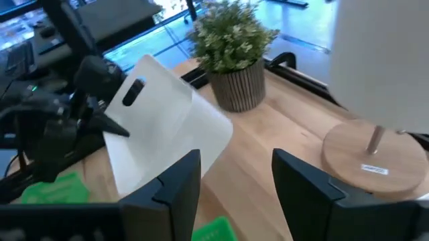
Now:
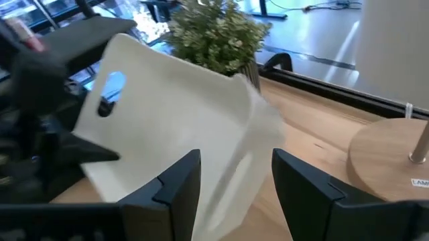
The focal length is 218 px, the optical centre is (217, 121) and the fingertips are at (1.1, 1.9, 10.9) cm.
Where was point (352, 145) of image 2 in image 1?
[328, 136]
